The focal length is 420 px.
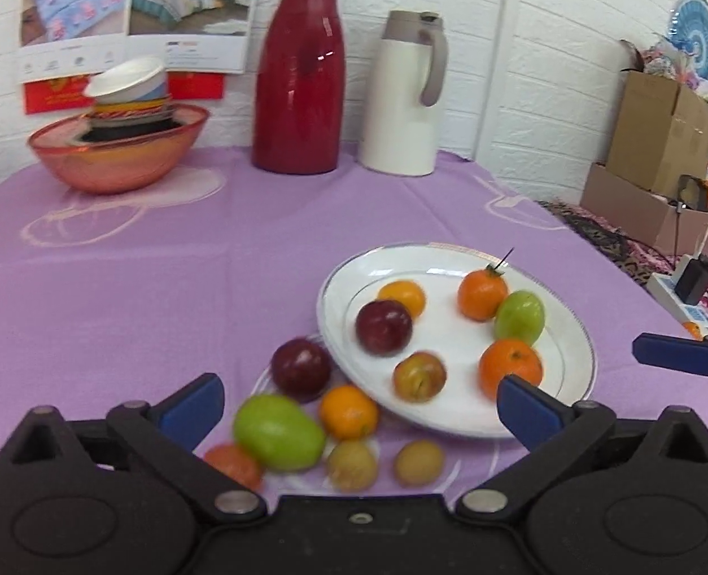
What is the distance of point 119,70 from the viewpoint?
43.1 cm

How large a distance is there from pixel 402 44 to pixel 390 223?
28.0 cm

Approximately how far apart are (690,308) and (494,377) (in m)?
0.510

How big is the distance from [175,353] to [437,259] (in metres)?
0.223

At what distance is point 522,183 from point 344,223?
556 mm

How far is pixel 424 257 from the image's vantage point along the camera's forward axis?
35.3 centimetres

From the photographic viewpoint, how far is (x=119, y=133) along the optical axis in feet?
1.397

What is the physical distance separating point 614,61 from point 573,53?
0.133 metres

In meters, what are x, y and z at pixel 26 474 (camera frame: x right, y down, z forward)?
(-0.059, 0.034, 0.052)

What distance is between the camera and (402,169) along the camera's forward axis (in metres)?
0.615

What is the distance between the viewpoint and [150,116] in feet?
1.438

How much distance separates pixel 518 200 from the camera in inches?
23.11

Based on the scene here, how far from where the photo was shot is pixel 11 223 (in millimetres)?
384

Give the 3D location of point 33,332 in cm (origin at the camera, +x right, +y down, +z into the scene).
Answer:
(-24.7, 3.5, 25.3)

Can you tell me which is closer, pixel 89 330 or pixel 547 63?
pixel 89 330

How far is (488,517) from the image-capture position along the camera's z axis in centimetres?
5.5

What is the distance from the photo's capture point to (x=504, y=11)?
60.7cm

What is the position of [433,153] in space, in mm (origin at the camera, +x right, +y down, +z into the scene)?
(125, -211, 632)

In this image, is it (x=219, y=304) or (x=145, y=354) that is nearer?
(x=145, y=354)

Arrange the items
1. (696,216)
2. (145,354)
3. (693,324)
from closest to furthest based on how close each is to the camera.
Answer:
(145,354)
(693,324)
(696,216)

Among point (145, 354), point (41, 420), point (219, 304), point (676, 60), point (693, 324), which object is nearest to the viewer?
point (41, 420)

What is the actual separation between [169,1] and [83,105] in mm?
211

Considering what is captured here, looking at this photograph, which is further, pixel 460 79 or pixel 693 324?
pixel 460 79
